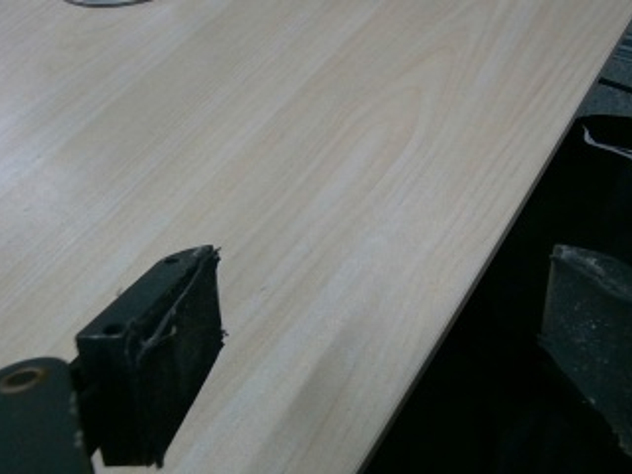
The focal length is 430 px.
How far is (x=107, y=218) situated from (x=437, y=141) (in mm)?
139

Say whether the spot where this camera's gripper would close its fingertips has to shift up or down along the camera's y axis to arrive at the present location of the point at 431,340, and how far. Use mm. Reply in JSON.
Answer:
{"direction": "down", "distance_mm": 25}

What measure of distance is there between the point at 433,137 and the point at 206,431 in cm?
13.3

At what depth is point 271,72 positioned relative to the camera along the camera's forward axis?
209 mm

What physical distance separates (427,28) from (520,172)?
0.308 feet

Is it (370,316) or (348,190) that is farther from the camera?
(348,190)

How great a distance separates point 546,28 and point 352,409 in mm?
185

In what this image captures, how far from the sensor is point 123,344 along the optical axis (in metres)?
0.064

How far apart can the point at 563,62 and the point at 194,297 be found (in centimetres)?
18.0

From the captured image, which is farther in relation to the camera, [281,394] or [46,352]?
[46,352]

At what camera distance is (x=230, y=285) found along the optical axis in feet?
0.511

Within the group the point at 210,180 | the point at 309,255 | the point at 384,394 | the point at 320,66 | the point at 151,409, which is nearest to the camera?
the point at 151,409

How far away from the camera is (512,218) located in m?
0.147

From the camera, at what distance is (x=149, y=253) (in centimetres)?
17.0

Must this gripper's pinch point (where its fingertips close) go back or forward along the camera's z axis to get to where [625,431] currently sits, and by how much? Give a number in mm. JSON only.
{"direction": "back", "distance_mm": 46}

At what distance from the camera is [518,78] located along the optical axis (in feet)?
0.578

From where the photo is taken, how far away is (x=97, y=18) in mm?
264

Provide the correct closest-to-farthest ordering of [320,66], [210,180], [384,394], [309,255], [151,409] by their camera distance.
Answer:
[151,409], [384,394], [309,255], [210,180], [320,66]

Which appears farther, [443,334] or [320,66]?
[320,66]

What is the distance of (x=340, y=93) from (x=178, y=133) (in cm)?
7.6

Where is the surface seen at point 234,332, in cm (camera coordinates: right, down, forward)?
(-2.7, 3.2, 14.6)

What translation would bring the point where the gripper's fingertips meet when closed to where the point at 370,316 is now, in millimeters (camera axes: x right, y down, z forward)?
(0, 19, 27)

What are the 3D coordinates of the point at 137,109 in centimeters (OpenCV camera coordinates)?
(-8.6, -6.2, 21.5)

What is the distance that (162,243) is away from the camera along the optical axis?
171 millimetres

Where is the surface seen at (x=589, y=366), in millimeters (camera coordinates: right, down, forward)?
(51, 24, 76)

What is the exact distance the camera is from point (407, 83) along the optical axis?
0.187 metres

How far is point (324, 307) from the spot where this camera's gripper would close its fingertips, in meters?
0.038
